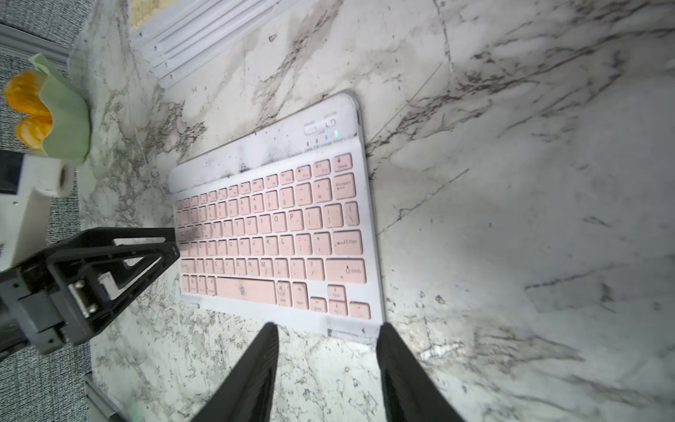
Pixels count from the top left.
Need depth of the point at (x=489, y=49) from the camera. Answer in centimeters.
Maybe 11.3cm.
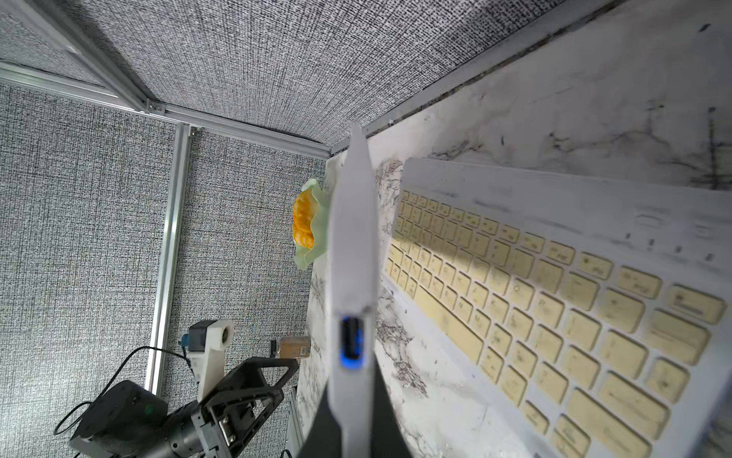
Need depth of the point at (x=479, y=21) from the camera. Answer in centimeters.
Maybe 25.4cm.
